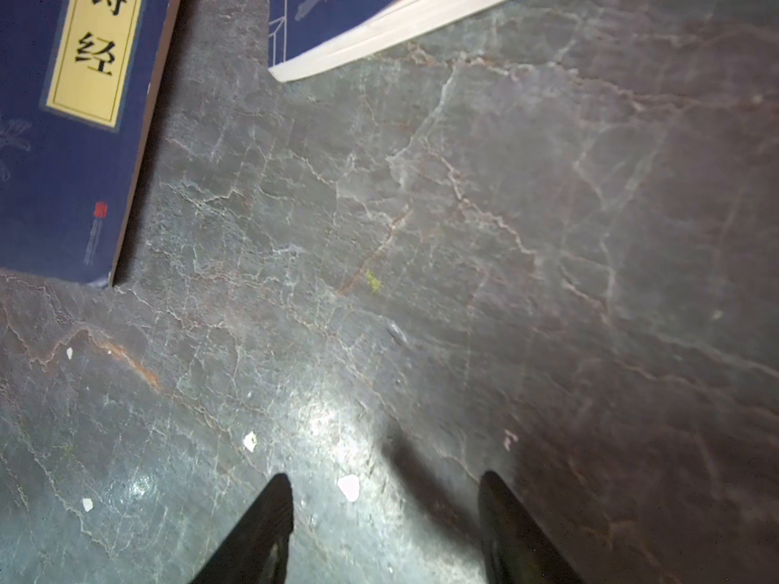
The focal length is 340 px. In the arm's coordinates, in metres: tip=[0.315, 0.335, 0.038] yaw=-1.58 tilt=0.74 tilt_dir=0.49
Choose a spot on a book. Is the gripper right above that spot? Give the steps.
Book: at (319, 32)
Where the gripper would land: (414, 472)
Error right in the image ≈ -0.033 m
Error up in the image ≈ 0.158 m
Image right, in the arm's axes = (cos(yaw), sin(yaw)) = (cos(-1.58), sin(-1.58)) = (-0.009, -1.000)
Image up, in the arm's axes = (-sin(yaw), cos(yaw)) = (1.000, -0.009)
Move = error right * image right + error up * image up = -0.033 * (-0.009, -1.000) + 0.158 * (1.000, -0.009) = (0.158, 0.032) m
Target = tip + move = (0.315, 0.335) + (0.158, 0.032) = (0.473, 0.367) m
Distance to move = sqrt(0.158^2 + 0.032^2) = 0.161 m
Lined up (within 0.02 m)? 0.161 >= 0.02, so no
